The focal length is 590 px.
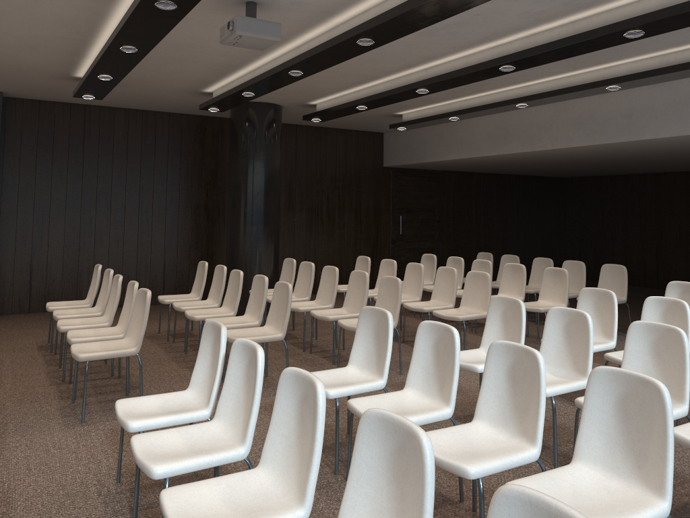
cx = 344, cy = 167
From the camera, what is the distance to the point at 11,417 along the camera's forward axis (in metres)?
4.36

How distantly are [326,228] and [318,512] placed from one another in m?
8.20

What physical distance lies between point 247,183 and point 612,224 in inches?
355

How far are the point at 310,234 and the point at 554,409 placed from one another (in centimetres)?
768

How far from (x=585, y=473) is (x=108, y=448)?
2922 millimetres

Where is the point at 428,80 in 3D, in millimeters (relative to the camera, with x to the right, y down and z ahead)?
(900, -941, 6389)

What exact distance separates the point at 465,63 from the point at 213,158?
547cm

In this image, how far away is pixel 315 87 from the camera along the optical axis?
7700 millimetres

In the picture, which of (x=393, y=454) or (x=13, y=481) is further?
(x=13, y=481)

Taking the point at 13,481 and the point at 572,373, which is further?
the point at 572,373

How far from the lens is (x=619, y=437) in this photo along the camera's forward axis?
246 cm

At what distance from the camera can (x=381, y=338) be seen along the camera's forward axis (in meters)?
3.94

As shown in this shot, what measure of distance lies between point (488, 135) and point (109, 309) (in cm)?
616

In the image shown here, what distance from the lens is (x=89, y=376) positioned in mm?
5435

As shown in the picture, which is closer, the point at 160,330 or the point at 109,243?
the point at 160,330

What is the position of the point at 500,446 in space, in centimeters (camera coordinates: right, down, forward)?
(73, 131, 277)

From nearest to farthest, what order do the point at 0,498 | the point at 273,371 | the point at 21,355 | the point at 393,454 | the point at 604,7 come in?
the point at 393,454 < the point at 0,498 < the point at 604,7 < the point at 273,371 < the point at 21,355

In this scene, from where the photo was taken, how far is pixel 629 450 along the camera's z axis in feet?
7.92

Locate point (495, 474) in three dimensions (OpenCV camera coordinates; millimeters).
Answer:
(894, 1820, 3507)

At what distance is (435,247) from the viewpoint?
12553 millimetres

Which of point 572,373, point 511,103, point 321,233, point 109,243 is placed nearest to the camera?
point 572,373

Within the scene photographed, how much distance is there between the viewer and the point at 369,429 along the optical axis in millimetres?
1963

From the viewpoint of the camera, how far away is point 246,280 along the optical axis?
28.1 ft
